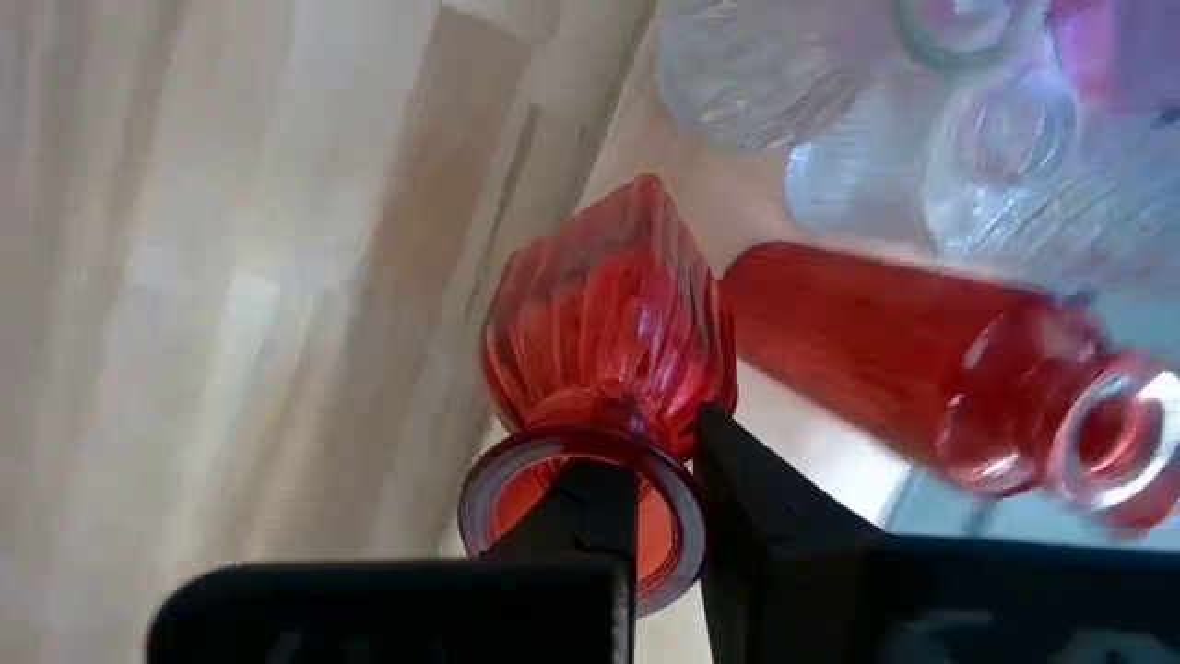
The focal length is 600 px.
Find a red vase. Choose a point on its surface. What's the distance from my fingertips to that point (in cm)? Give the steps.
Where the fingertips would meet: pixel (658, 435), depth ≈ 10.9 cm
Red vase: pixel (609, 329), depth ≈ 10.9 cm
Forward = object depth − fingertip depth = 10.9 − 10.9 = 0.0 cm
Right of the fingertips ≈ -0.9 cm
Down from the fingertips ≈ -1.9 cm
Total distance = √(forward² + right² + down²) = √(0.0² + (-0.9)² + (-1.9)²) = 2.1 cm
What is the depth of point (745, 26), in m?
0.209
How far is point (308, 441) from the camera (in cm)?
25.1
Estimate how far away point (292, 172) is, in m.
0.224
